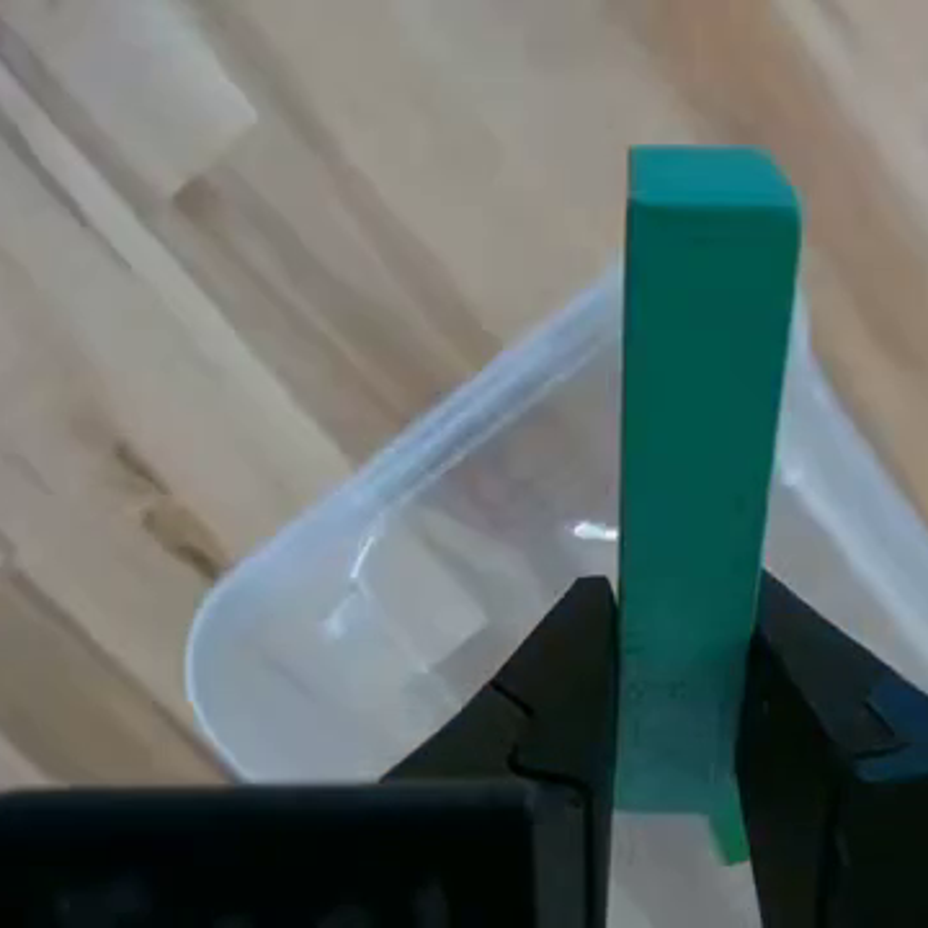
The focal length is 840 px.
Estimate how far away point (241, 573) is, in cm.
24.7
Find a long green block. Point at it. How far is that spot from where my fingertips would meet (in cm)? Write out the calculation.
Where the fingertips would meet: at (662, 610), depth ≈ 10.9 cm
Long green block: at (710, 194), depth ≈ 7.0 cm
Ahead = object depth - fingertip depth = 7.0 - 10.9 = -3.9 cm
Right of the fingertips ≈ 0.0 cm
Down from the fingertips ≈ -4.1 cm
Straight-line distance = √(ahead² + right² + down²) = √((-3.9)² + 0.0² + (-4.1)²) = 5.7 cm
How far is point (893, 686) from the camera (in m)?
0.074
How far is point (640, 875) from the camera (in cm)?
26.6
